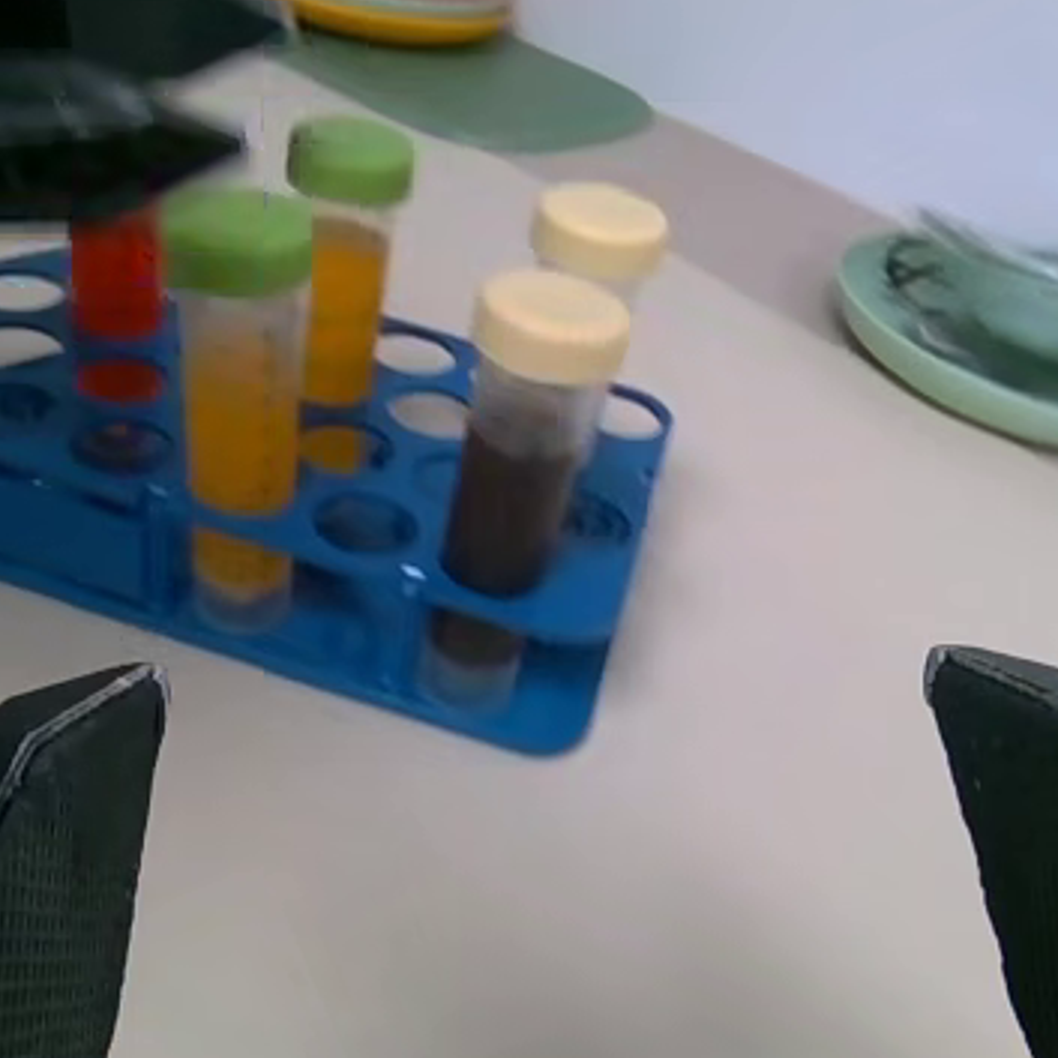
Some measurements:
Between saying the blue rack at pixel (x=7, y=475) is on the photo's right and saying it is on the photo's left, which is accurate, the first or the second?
the second
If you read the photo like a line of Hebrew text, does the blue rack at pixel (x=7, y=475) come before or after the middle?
after
